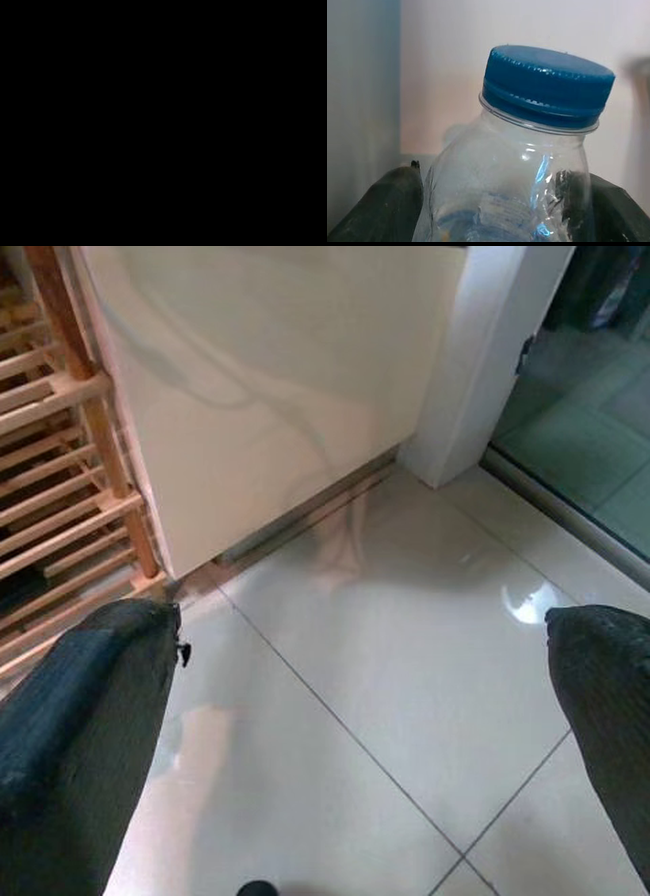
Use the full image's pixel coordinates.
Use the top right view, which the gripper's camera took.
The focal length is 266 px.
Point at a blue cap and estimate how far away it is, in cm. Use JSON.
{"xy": [545, 82], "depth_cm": 6.0}
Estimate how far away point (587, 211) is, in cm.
7.6
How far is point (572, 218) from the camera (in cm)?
7.4
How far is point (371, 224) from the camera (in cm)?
6.3
